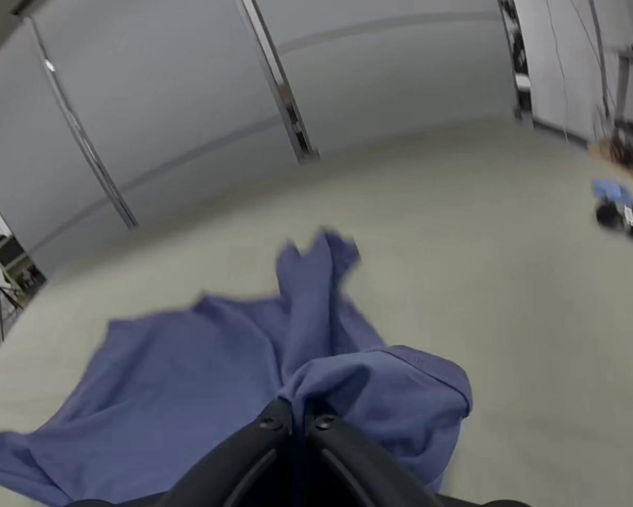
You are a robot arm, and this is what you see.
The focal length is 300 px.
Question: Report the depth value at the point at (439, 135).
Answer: 33.9 inches.

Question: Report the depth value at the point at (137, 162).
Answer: 51.1 inches.

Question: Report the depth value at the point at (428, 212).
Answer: 20.2 inches.

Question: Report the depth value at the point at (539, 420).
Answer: 7.7 inches.

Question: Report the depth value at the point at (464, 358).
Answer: 10.9 inches.

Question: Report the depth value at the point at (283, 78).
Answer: 47.0 inches.

